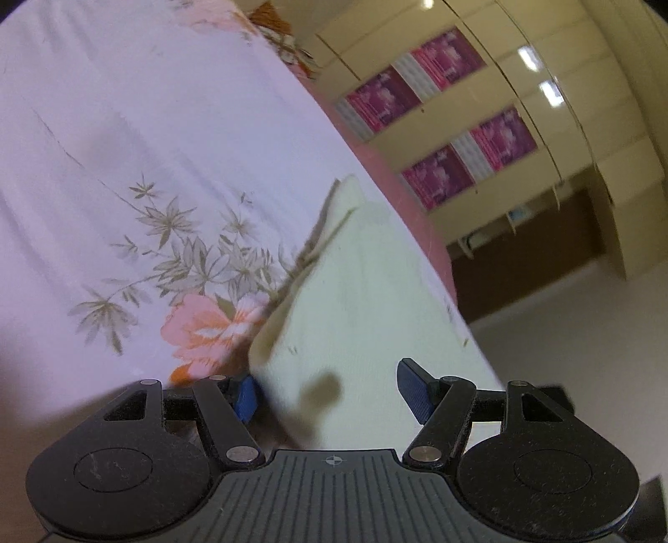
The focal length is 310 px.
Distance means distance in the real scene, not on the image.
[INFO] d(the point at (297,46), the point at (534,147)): 2.01 m
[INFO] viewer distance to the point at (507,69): 1.64 m
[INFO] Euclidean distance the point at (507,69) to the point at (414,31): 0.76 m
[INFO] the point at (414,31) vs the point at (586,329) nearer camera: The point at (414,31)
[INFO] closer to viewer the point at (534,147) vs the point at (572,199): The point at (534,147)
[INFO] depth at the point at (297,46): 1.83 m
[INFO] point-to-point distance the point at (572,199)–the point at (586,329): 1.30 m
